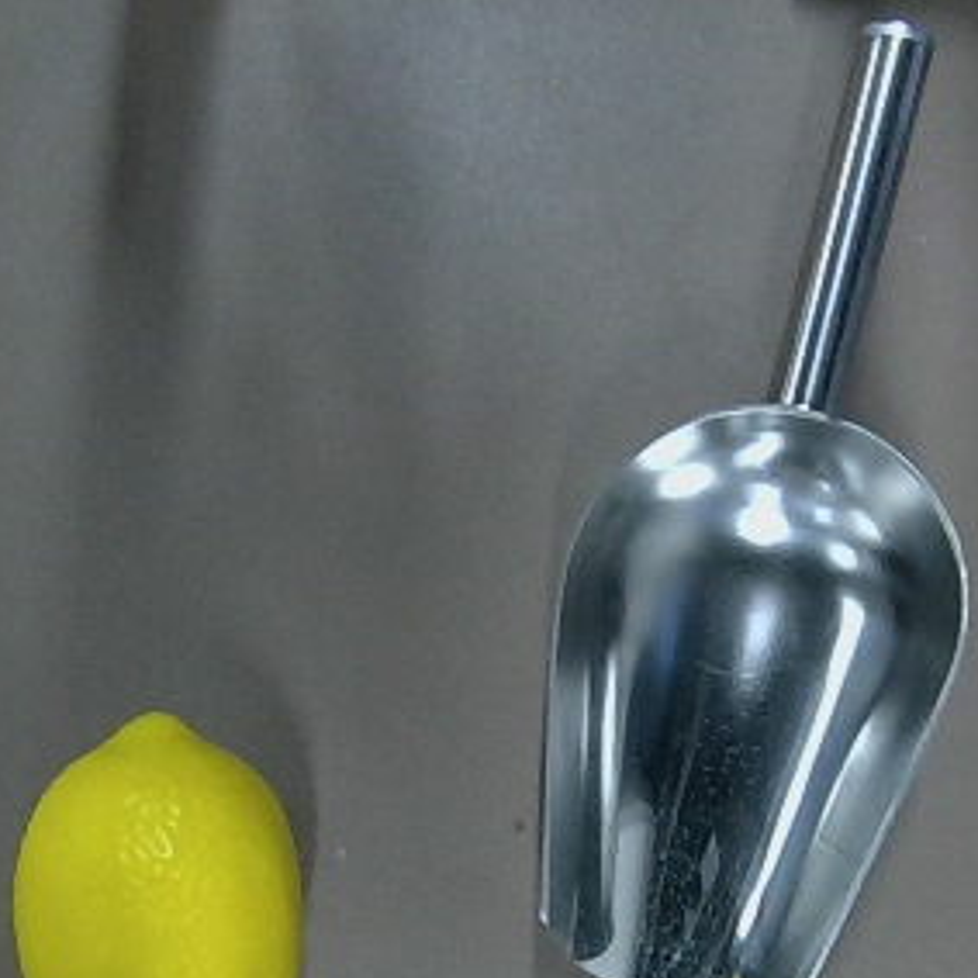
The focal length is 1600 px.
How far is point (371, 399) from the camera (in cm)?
42.1
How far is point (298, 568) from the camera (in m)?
0.417
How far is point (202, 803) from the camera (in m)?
0.357
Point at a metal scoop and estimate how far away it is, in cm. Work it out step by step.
Location: (762, 603)
Edges: (634, 460), (962, 569)
Size in the image = sqrt((962 - 634)^2 + (569 - 460)^2) = 346 px
True size ≈ 8.3 cm
Distance = focal length * true size / size in the image = 1600 * 8.3 / 346 = 38.4 cm
